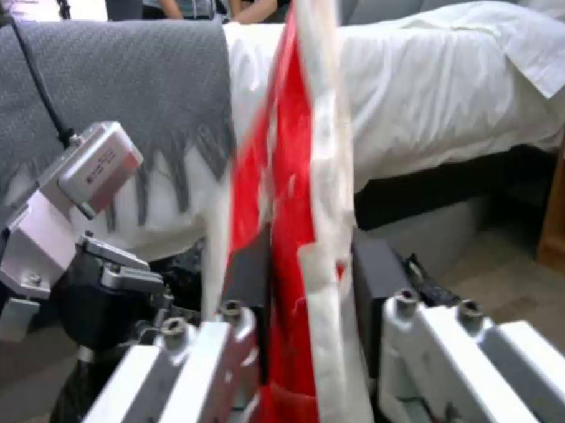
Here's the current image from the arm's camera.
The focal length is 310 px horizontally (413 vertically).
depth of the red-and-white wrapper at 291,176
4.1 in
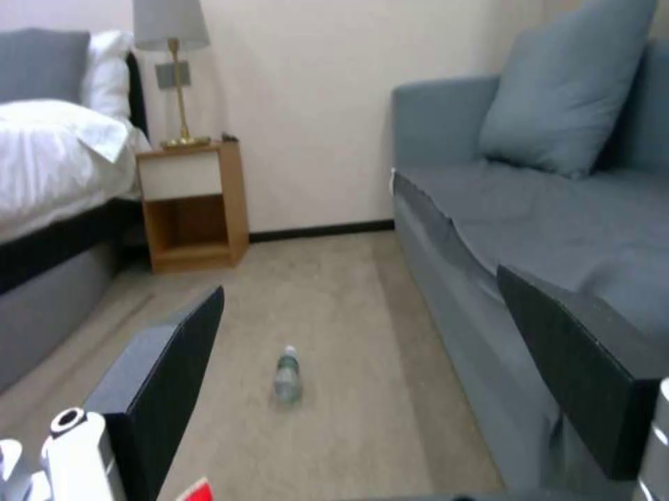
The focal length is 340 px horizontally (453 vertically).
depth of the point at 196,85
70.1 in
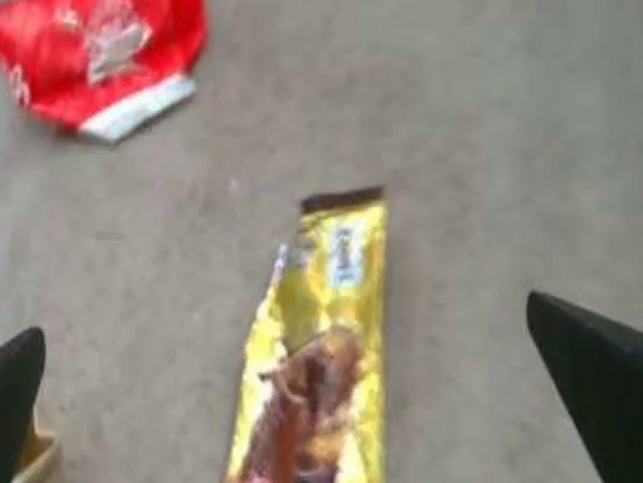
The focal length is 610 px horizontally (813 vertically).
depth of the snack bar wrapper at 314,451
10.4 in
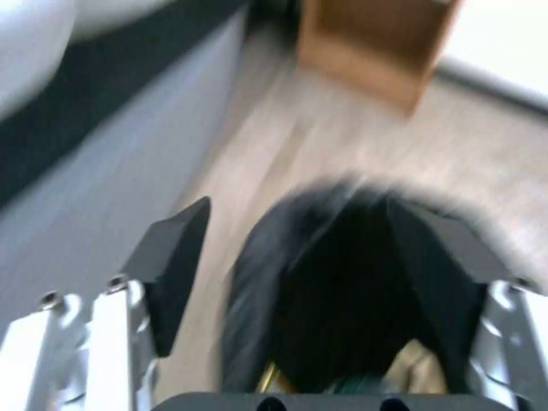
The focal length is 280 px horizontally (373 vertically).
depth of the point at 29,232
11.7 in
